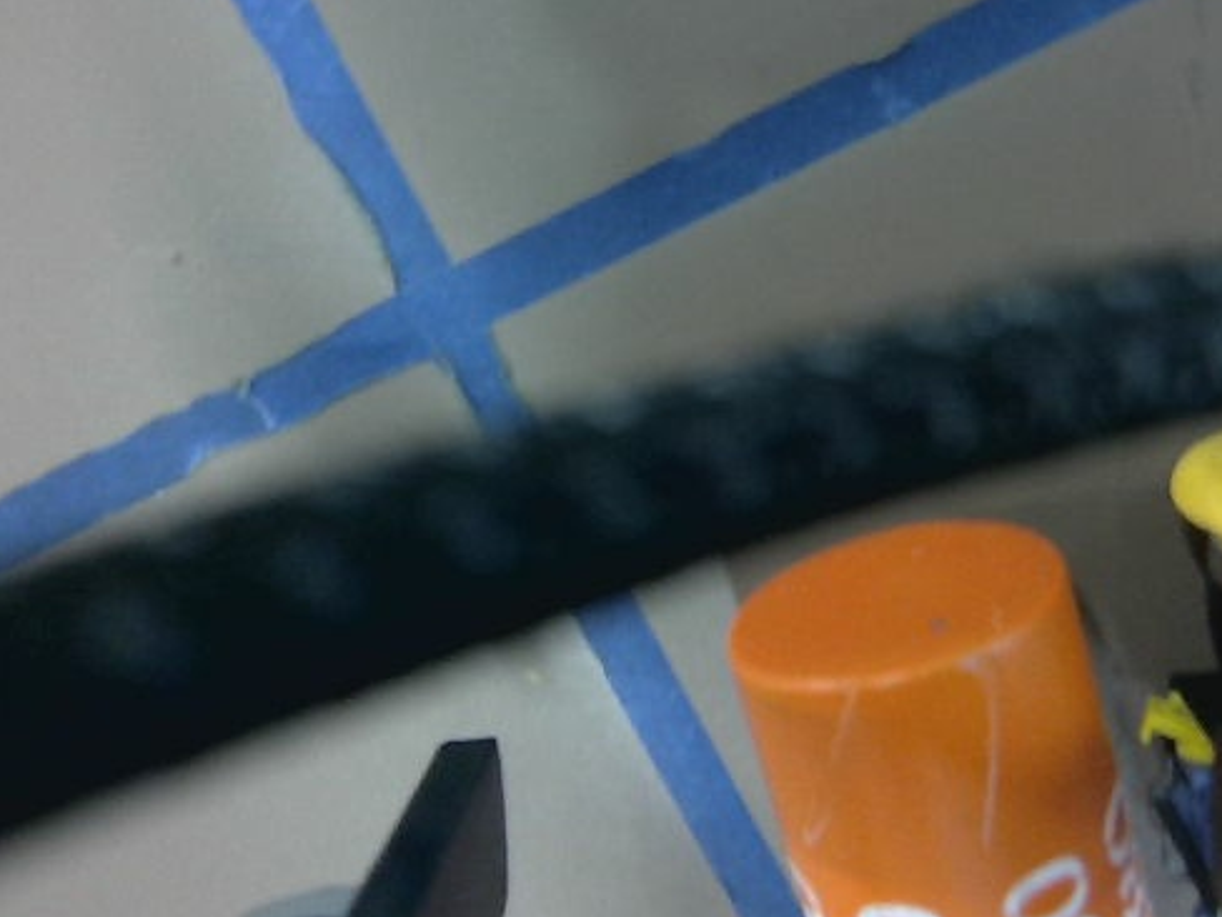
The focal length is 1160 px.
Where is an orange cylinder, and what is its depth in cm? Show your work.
Location: (915, 677)
Edge pixels: (773, 793), (1099, 714)
Size in pixels = √((1099 - 773)² + (793 - 714)²) = 335 px
Real size ≈ 4.2 cm
Depth = focal length · real size / size in pixels = 1160 · 4.2 / 335 = 14.5 cm
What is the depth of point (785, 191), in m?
0.17
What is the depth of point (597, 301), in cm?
17.0
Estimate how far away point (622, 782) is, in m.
0.18
